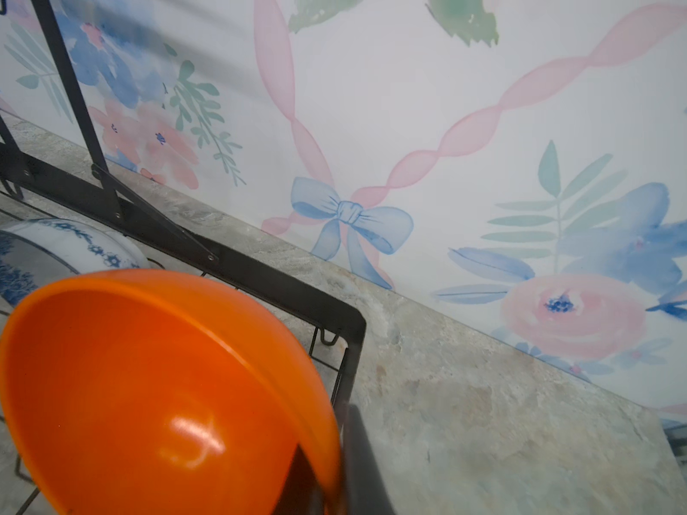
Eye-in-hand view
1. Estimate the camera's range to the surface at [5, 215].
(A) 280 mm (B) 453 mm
A
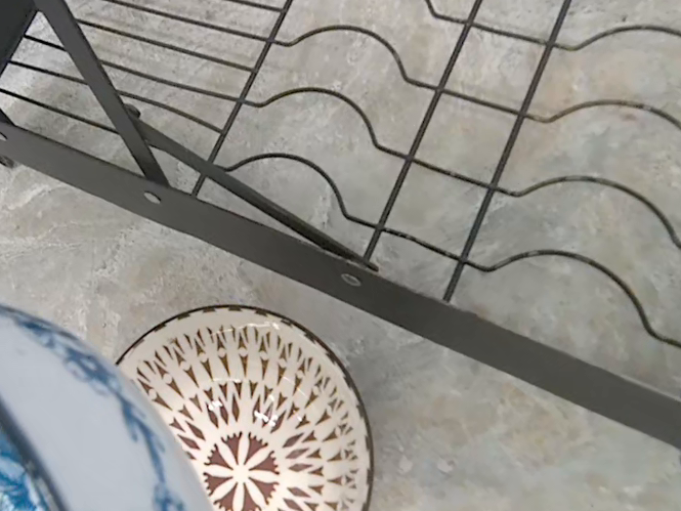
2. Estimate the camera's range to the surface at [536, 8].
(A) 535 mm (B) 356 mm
B
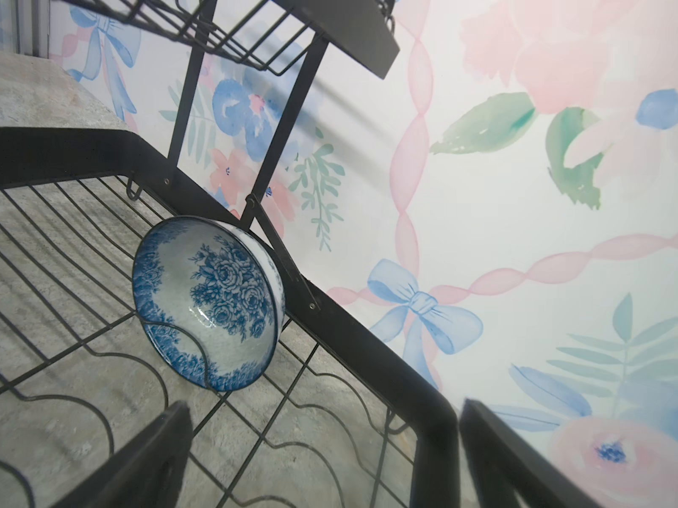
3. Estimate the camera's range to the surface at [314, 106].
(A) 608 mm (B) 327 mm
B
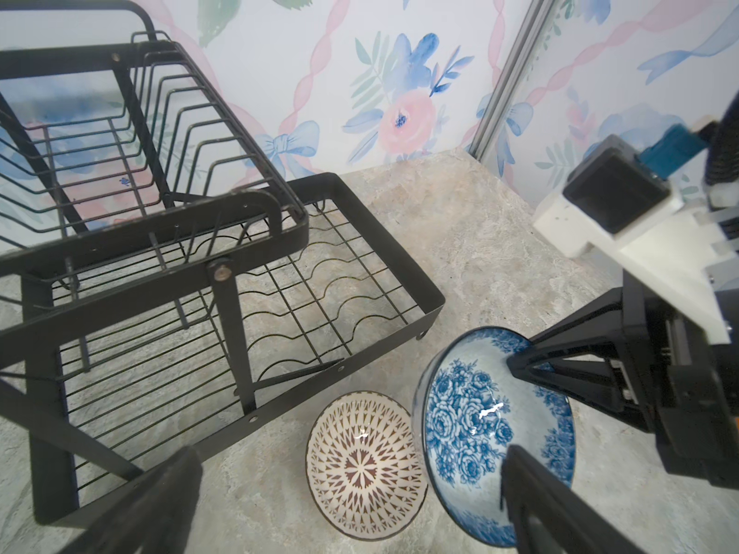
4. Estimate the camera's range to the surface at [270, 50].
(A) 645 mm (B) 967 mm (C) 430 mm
C
